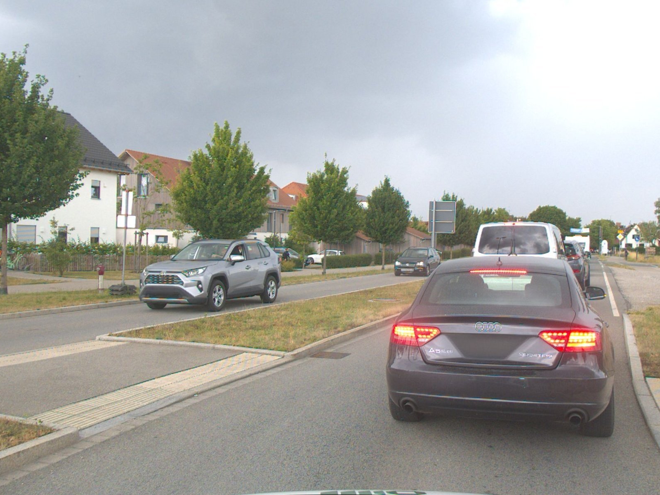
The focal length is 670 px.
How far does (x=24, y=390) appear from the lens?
690cm

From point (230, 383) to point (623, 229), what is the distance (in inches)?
2183

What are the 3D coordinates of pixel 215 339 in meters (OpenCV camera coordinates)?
(-1.72, 1.33, 10.08)

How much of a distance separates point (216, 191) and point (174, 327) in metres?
17.9

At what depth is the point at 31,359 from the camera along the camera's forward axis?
28.6 feet

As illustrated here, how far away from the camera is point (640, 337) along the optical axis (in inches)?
396

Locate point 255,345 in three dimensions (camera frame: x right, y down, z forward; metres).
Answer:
(-1.08, 1.35, 9.69)

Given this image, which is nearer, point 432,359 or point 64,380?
point 432,359

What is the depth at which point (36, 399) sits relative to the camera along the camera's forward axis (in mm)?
6463

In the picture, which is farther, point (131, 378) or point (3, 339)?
point (3, 339)

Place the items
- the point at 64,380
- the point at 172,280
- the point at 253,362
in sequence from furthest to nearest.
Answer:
1. the point at 172,280
2. the point at 253,362
3. the point at 64,380

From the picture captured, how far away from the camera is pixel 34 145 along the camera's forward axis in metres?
18.9

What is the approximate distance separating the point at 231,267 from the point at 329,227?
24700 mm

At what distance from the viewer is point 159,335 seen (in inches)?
422

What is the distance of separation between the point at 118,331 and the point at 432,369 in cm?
834

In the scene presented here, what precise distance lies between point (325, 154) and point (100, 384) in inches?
1390

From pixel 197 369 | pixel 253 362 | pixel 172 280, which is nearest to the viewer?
pixel 197 369

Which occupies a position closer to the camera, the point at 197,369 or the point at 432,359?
the point at 432,359

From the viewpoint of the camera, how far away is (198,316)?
14582 millimetres

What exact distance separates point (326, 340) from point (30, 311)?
7817 millimetres

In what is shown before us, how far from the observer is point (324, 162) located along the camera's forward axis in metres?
41.8

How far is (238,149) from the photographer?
30224 mm

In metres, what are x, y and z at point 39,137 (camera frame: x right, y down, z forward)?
(-8.24, -2.99, 19.00)
